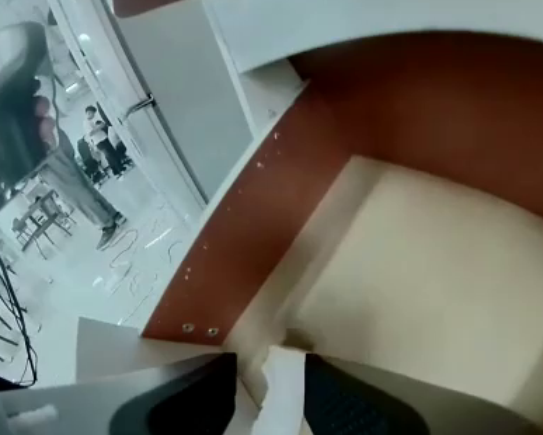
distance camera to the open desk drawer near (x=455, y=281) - 4.9 inches.
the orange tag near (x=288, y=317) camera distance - Orange tag not visible.
